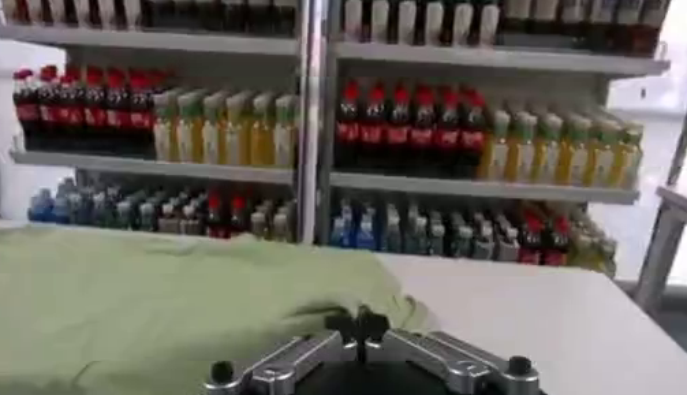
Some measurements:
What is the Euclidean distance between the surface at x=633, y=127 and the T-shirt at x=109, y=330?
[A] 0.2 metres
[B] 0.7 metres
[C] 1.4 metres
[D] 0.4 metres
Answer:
C
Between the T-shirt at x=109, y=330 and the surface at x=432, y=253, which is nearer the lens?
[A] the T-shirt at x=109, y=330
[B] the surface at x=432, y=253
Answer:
A
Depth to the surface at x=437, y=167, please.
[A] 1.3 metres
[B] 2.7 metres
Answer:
A
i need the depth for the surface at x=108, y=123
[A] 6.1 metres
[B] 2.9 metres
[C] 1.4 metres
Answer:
C
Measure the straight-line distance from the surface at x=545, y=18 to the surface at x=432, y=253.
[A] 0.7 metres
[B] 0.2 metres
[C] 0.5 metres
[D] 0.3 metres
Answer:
A
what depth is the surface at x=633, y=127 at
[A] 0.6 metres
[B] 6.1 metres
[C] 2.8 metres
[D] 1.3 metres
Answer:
D
